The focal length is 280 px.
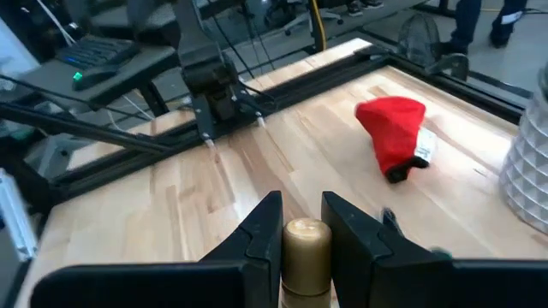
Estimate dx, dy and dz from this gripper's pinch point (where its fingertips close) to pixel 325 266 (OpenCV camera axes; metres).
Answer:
(0.003, 0.015, -0.026)

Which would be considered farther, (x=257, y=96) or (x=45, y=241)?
(x=257, y=96)

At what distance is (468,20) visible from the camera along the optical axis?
2.02m

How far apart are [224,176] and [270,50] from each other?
3000mm

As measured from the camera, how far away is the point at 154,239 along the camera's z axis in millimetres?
394

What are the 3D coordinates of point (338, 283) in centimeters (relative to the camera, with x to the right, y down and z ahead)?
(1.7, 3.8, 8.2)

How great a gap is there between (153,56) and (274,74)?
16.09 inches

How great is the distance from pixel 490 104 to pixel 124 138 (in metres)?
0.61

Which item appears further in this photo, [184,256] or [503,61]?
[503,61]

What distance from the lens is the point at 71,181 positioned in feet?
1.76

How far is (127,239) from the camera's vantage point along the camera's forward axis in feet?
1.33

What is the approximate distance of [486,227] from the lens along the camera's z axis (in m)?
0.30

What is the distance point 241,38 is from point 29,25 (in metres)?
2.18

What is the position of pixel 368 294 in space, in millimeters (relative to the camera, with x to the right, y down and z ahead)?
(20, 32, 63)

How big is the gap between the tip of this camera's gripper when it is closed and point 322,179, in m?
0.30

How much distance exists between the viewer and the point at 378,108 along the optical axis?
38.7cm

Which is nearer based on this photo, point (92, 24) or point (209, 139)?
point (209, 139)

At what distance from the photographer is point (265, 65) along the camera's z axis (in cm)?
291.9

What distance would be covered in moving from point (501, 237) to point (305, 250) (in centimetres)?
30.9

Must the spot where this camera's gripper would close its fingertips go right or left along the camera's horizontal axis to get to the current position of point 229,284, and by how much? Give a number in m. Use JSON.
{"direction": "left", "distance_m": 0.017}

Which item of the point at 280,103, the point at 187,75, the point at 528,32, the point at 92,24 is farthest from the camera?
the point at 528,32

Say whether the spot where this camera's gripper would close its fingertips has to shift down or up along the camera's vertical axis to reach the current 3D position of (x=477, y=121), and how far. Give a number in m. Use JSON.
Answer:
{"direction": "up", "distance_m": 0.068}

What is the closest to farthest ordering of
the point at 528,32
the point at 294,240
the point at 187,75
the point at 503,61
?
the point at 294,240 → the point at 187,75 → the point at 503,61 → the point at 528,32

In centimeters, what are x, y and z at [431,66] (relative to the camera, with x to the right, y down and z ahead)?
(28.1, -16.2, 50.8)

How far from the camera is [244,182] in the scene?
0.44 m

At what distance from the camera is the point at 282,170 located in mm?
438

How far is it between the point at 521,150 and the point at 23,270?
65.6 centimetres
